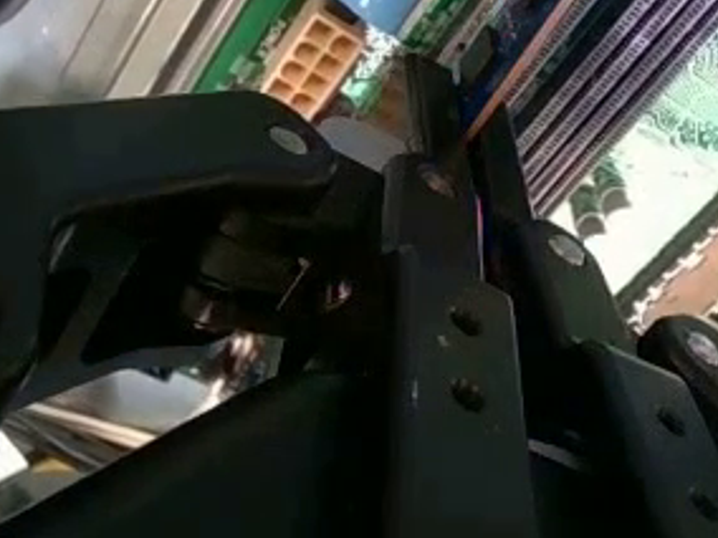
which one is more distant point (683, 89) or point (405, 228)

point (683, 89)

Which is the more distant of point (605, 236) and point (395, 102)?

point (605, 236)

How far from the camera would you say point (238, 466) is? Roughly is fine.

roughly 8 cm

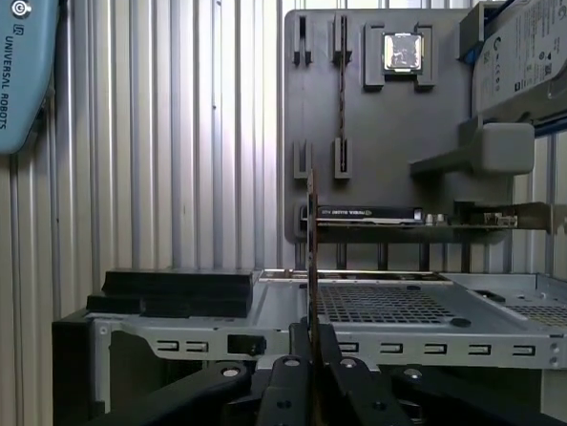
which one is more distant point (189, 288) or point (520, 308)

point (520, 308)

Which is the more distant of point (307, 376) and point (8, 29)?

point (8, 29)

How far from the camera would you say point (149, 134) is? Roughly is fine.

roughly 36 cm

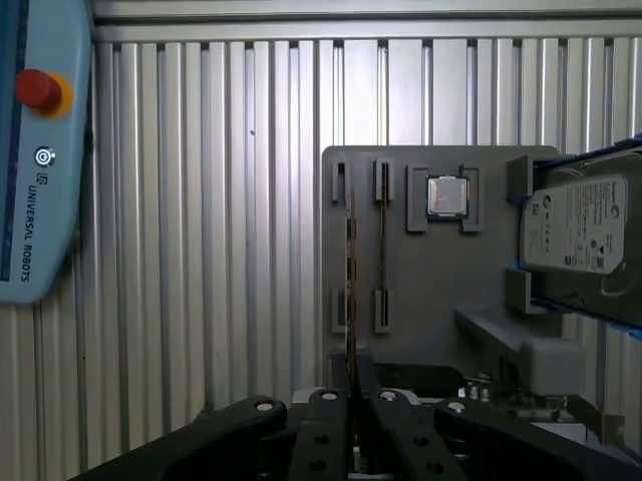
How far from the camera would you say point (286, 361) is? Roughly is fine.

roughly 36 cm

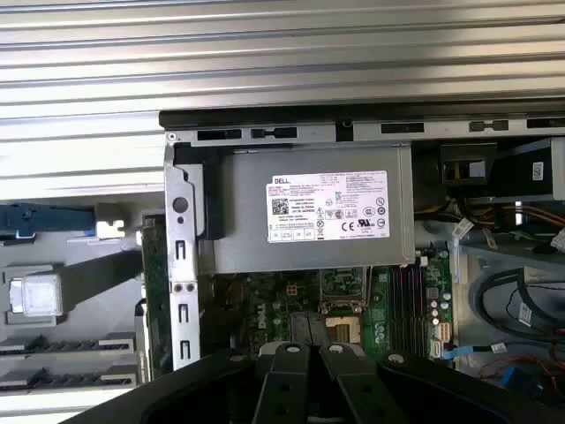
How far from the camera would you say point (203, 66) is? Roughly is fine.

roughly 38 cm

